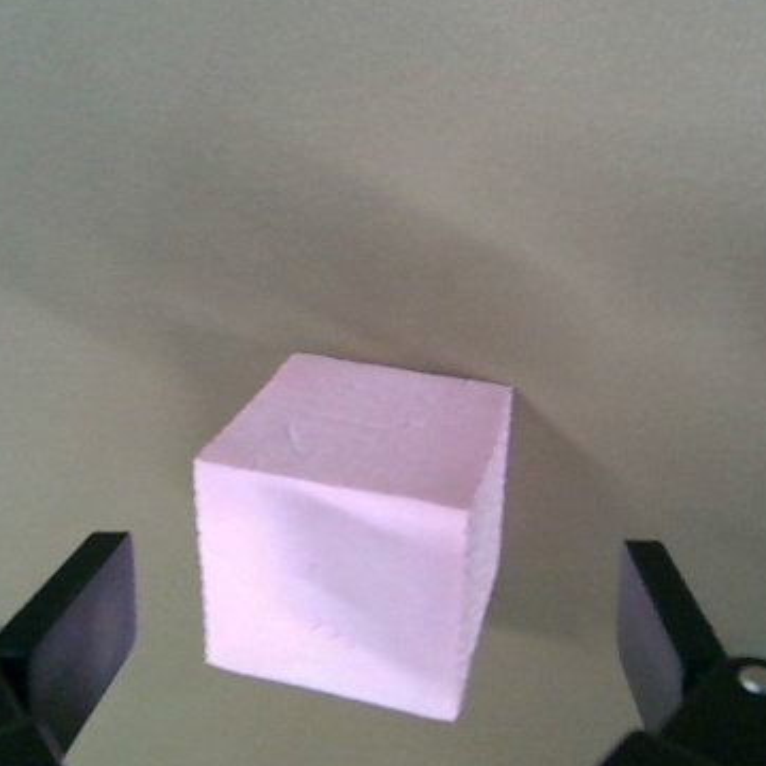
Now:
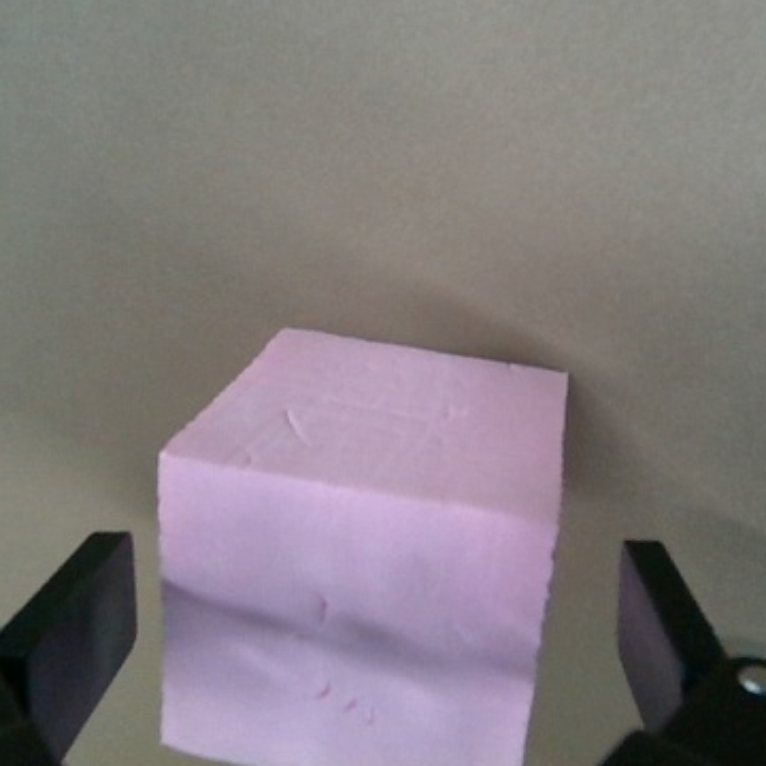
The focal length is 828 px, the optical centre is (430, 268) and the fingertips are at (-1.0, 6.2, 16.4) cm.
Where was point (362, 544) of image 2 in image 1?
[335, 524]
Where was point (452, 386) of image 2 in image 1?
[416, 400]
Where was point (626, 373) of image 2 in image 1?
[566, 386]
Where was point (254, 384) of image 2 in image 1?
[266, 403]
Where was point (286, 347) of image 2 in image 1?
[294, 370]
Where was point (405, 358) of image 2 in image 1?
[384, 377]
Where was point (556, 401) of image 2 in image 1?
[499, 411]
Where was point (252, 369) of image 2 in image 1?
[266, 389]
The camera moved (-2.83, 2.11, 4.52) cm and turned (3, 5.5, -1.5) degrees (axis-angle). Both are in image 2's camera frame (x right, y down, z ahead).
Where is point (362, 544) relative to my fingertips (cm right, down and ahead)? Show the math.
Match in image 1: (335, 524)
Lens distortion: small
With the camera's turn undone = (335, 524) rotated by (-3, -5.5, 1.5) degrees = (243, 573)
Shift in x = 243 - 362 = -119 px
Pixels from centre = 243 - 430 = -187 px
Depth = (focal length × move right - pixels from centre × move ahead) / shift = (828 × (-2.83) - (-187) × 4.52) / (-119) = (-2343.24 - (-845.24)) / (-119) = -1498 / (-119) = 12.6 cm
Right of the camera = (x - centre x) × depth / focal length = (362 - 430) × 12.6 / 828 = -1.0 cm
Down from the camera = (y - centre y) × depth / focal length = (544 - 268) × 12.6 / 828 = 4.2 cm
From the fingertips = (right, down, depth) - fingertips = (-1.0, 4.2, 12.6) - (-1.0, 6.2, 16.4) = (0.0, -2.0, -3.8) cm
Between the fingers? no
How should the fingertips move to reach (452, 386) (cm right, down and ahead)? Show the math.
Match in image 1: (416, 400)
Lens distortion: small
With the camera's turn undone = (416, 400) rotated by (-3, -5.5, 1.5) degrees = (331, 444)
Shift in x = 331 - 452 = -121 px
Pixels from centre = 331 - 430 = -99 px
Depth = (focal length × move right - pixels from centre × move ahead) / shift = (828 × (-2.83) - (-99) × 4.52) / (-121) = (-2343.24 - (-447.48)) / (-121) = -1895.76 / (-121) = 15.7 cm
Right of the camera = (x - centre x) × depth / focal length = (452 - 430) × 15.7 / 828 = 0.4 cm
Down from the camera = (y - centre y) × depth / focal length = (386 - 268) × 15.7 / 828 = 2.2 cm
From the fingertips = (right, down, depth) - fingertips = (0.4, 2.2, 15.7) - (-1.0, 6.2, 16.4) = (1.4, -4.0, -0.7) cm
Between the fingers? no
